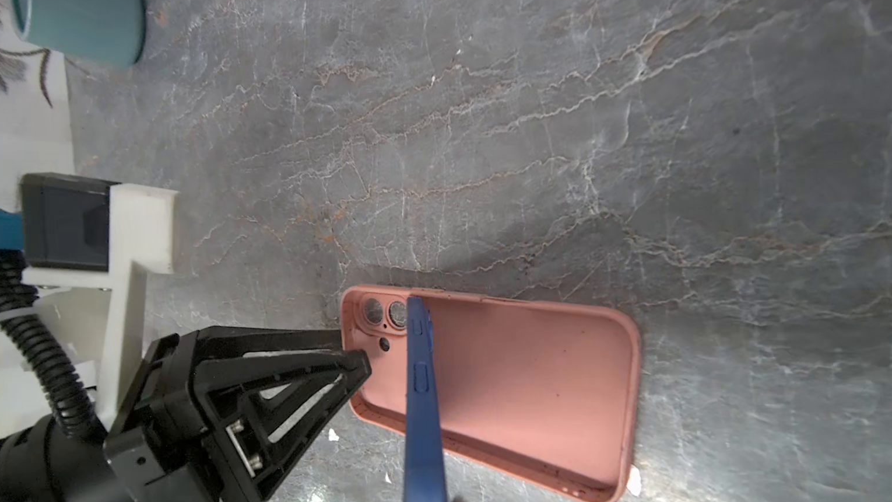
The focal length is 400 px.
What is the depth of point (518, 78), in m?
0.16
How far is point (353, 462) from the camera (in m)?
0.26
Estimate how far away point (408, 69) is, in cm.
19.2
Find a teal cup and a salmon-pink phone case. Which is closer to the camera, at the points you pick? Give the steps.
Teal cup: pixel (77, 12), depth ≈ 30.8 cm
Salmon-pink phone case: pixel (536, 365), depth ≈ 17.0 cm
Depths: 17.0 < 30.8
Closer to the camera: salmon-pink phone case
